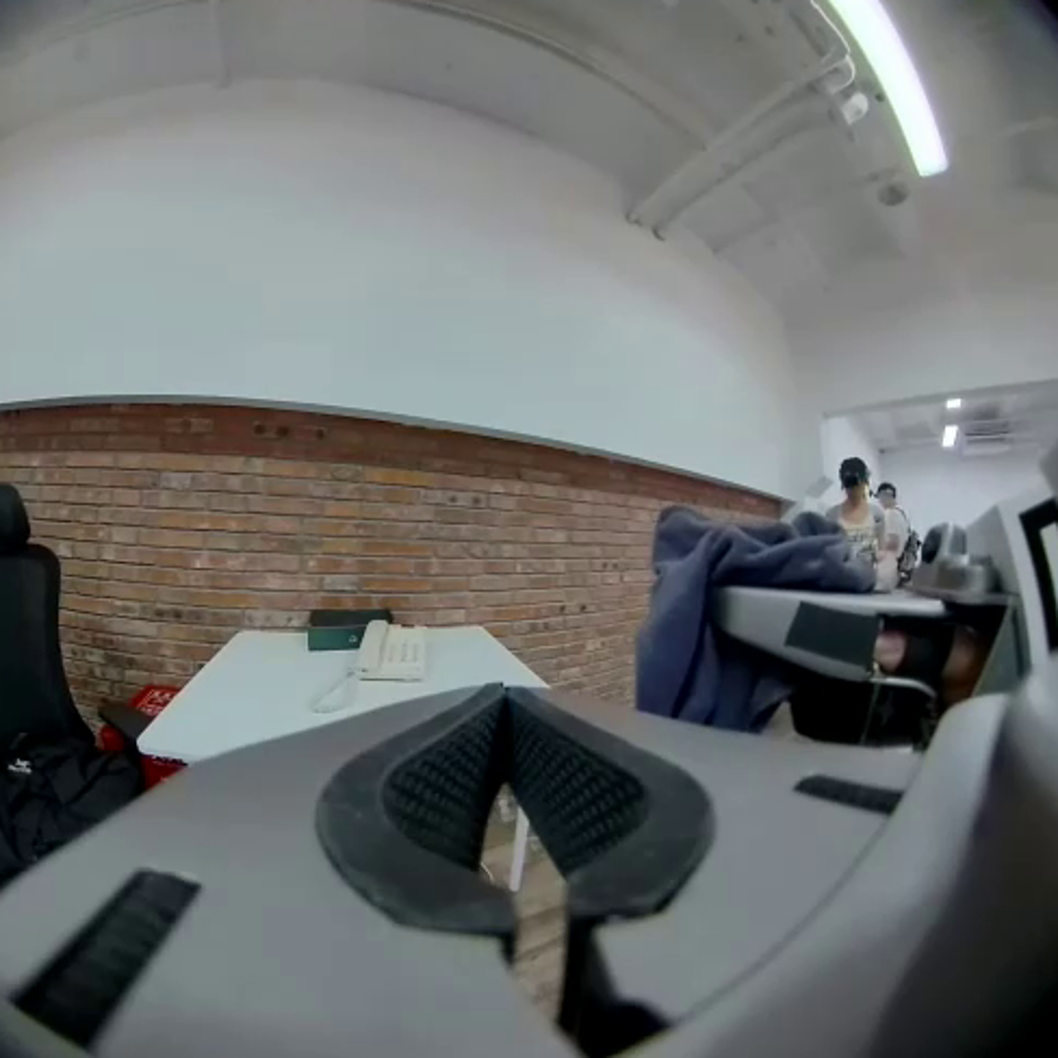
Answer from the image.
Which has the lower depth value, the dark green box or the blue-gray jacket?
It's the blue-gray jacket.
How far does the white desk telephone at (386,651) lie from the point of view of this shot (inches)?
Its depth is about 29.8 inches.
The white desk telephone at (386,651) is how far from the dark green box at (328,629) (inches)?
Somewhere around 8.0 inches.
